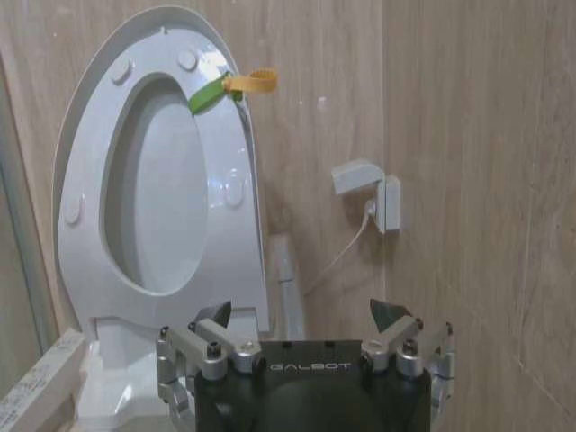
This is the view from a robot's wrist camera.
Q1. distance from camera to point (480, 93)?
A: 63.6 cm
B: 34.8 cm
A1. B

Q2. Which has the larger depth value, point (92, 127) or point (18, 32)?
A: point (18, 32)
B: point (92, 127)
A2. A

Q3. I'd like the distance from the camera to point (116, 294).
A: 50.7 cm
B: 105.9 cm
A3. A

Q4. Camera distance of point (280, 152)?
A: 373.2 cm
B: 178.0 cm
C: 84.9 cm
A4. C

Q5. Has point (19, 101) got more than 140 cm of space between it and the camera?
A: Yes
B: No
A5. B

